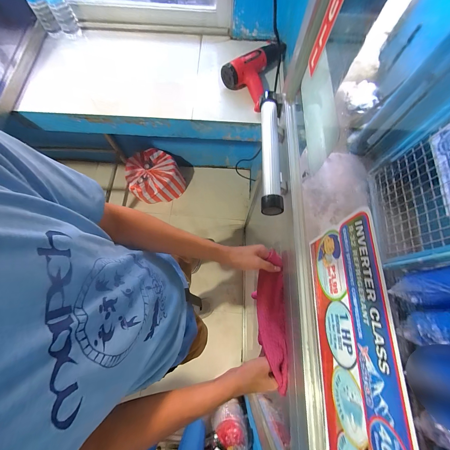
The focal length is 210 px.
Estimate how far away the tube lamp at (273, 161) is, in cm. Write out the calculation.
Opposite edges: (272, 92), (271, 215)
Real size ≈ 27.0 cm
Apparent size = √((272 − 271)² + (215 − 92)²) = 123 px
Depth = focal length × real size / apparent size = 210 × 27.0 / 123 = 46.1 cm
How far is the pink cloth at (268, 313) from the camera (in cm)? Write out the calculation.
Opposite edges: (271, 250), (280, 394)
Real size ≈ 29.9 cm
Apparent size = √((280 − 271)² + (394 − 250)²) = 144 px
Depth = focal length × real size / apparent size = 210 × 29.9 / 144 = 43.6 cm
